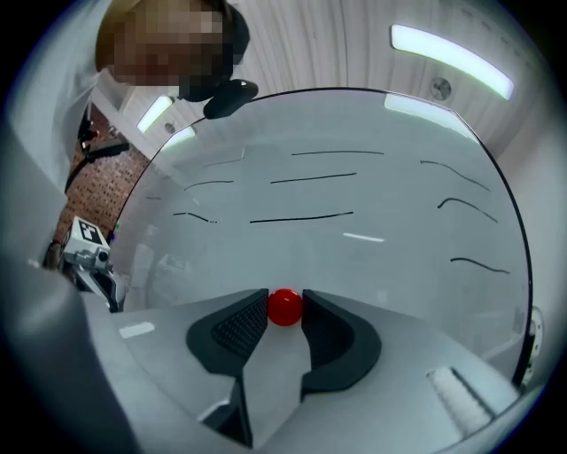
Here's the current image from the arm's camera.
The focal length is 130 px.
The surface at [367, 248] and the surface at [332, 129]: how much farther off is the second one? Tell me briefly.
The surface at [332, 129] sits 0.075 m further back.

Is the surface at [231, 142] nearer the camera than the surface at [325, 129], or is it the reverse? Tell me briefly.
The surface at [325, 129] is in front.

What's the spatial distance between the surface at [367, 248] and the surface at [392, 241]? Tell me briefly.
They're about 0.024 m apart.

Measure the surface at [332, 129] to the surface at [231, 142], straight line. Tell me briefly.
They're about 0.193 m apart.

Estimate the camera's range to the surface at [387, 193]. Tell me briefly.
Looks like 0.112 m.

From the camera's point of view, is the surface at [392, 241] or the surface at [185, 176] farther away? Tell me briefly.
The surface at [185, 176], it's more distant.

Using depth, how far is the surface at [185, 176] from the surface at [387, 193]? Tell me briefly.
I get 0.341 m.

